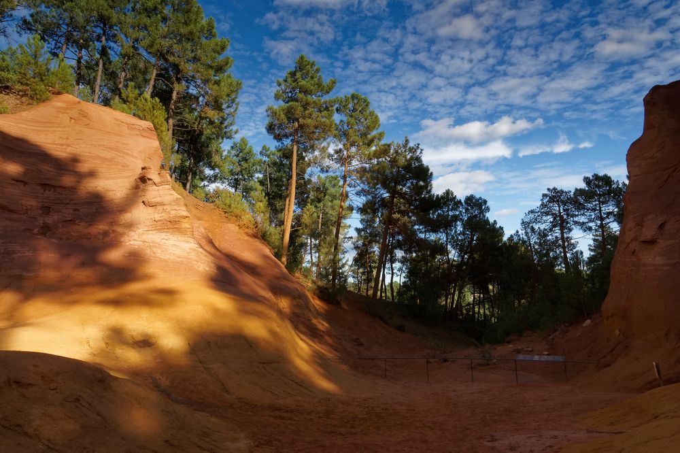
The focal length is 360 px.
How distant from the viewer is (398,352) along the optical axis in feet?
78.6

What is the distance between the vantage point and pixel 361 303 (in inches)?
1316

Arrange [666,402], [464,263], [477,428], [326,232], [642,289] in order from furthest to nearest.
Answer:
[464,263] → [326,232] → [642,289] → [477,428] → [666,402]

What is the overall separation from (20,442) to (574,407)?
37.1ft

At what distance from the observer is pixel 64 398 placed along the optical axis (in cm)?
466

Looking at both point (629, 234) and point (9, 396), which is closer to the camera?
point (9, 396)

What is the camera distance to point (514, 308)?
32.6 metres

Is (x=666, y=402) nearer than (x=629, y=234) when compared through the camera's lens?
Yes

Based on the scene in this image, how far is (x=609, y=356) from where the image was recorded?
13758 millimetres

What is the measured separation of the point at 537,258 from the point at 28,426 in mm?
41962

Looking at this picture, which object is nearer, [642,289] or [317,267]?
[642,289]

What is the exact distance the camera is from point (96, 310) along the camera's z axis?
9.74 meters

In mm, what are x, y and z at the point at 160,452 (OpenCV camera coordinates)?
(-2424, 3058, 4891)

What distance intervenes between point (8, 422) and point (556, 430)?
8.84 meters

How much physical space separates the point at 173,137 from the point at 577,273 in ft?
101

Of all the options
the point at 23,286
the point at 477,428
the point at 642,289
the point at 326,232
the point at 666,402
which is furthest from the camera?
the point at 326,232

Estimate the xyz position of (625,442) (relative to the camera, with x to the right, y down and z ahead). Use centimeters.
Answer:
(375, 283, 475)

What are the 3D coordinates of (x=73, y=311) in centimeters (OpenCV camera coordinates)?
(-702, 225, 954)

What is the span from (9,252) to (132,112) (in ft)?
43.8

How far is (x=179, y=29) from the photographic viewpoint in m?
26.5

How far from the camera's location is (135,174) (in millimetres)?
14617

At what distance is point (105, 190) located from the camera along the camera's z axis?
44.7 feet

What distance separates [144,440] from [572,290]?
24024 millimetres
